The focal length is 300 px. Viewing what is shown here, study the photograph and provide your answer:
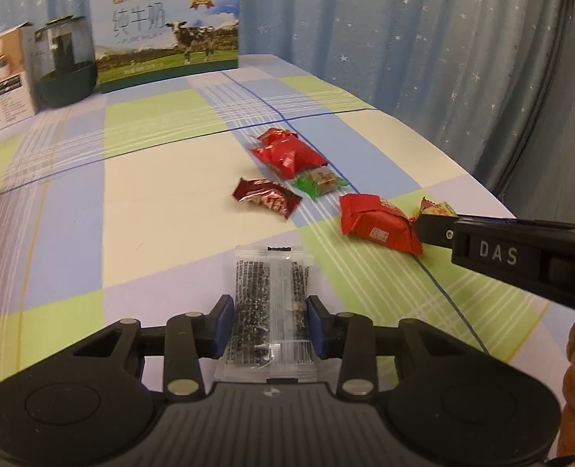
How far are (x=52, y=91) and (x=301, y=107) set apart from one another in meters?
0.434

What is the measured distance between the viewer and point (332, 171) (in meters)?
0.284

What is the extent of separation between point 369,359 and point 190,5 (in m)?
0.571

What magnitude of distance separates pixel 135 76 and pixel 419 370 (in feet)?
1.877

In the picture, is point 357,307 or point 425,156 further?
point 425,156

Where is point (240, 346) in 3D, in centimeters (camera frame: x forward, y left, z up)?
(13.0, 2.1, -5.2)

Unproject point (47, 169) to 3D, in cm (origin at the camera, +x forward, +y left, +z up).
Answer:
(25.2, 27.0, 7.1)

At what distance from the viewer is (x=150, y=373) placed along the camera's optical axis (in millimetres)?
134

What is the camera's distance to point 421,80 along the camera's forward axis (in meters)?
0.836

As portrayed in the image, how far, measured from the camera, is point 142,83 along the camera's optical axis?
44.6cm

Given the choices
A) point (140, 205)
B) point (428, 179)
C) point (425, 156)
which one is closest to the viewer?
point (140, 205)

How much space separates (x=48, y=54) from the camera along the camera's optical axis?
0.319 meters

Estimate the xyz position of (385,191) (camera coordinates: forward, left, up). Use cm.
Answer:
(27.0, -9.3, 3.9)

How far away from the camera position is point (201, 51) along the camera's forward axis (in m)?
0.464

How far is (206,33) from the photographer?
444mm

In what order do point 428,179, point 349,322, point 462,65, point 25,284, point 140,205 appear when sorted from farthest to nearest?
point 462,65, point 428,179, point 140,205, point 25,284, point 349,322

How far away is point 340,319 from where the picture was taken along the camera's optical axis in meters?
0.103

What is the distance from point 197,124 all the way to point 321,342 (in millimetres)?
312

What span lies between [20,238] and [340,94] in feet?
1.552

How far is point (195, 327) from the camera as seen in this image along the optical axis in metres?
0.095

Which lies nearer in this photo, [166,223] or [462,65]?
[166,223]

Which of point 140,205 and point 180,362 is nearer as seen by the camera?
point 180,362

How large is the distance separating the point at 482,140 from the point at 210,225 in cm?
104.5
